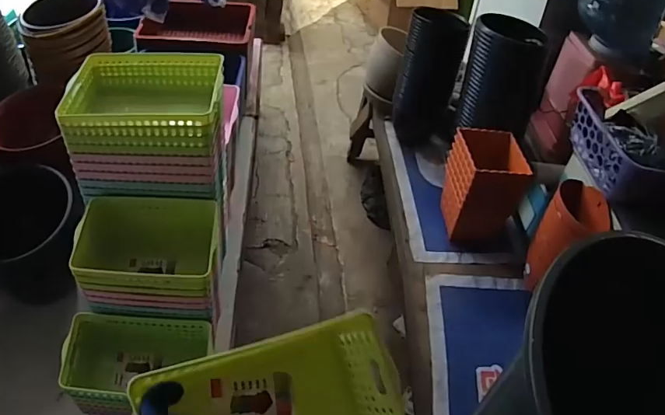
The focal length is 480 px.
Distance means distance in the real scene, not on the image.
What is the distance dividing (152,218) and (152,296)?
167mm

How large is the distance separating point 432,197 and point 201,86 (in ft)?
2.786

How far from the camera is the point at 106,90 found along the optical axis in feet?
2.963

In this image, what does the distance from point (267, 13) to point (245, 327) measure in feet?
6.290

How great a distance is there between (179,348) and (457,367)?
2.236 feet

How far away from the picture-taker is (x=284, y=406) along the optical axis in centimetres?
54.4

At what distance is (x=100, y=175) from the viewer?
2.729 ft

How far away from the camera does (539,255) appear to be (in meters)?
1.174

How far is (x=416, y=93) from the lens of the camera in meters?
1.578

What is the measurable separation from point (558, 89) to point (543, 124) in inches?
5.36

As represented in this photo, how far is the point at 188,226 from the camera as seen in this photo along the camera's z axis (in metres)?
0.908

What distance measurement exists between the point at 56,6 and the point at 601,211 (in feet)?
5.357

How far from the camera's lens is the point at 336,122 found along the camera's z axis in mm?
2431

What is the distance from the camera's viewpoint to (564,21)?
131.1cm

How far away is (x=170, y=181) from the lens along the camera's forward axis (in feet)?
2.837

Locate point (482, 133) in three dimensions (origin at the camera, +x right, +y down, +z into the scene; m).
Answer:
(0.422, -0.202, 1.278)

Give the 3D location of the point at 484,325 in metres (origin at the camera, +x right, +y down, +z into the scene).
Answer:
(0.429, 0.317, 1.258)

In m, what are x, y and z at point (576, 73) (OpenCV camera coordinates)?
(0.775, -0.405, 1.312)

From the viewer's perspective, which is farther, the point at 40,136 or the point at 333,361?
the point at 40,136
